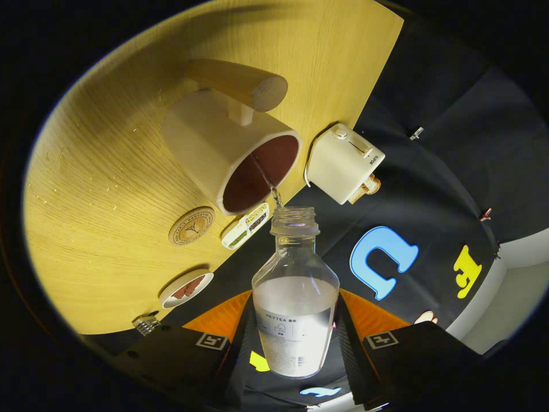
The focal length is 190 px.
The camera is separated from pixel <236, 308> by 108 mm.
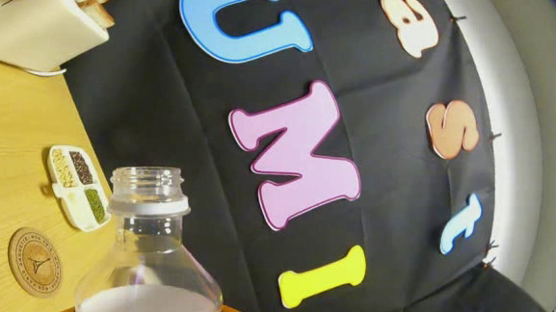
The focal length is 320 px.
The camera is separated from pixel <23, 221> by 256 mm.
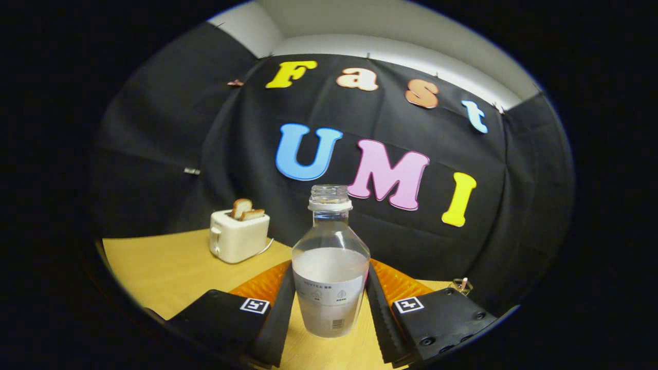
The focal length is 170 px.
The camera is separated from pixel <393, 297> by 80 mm.
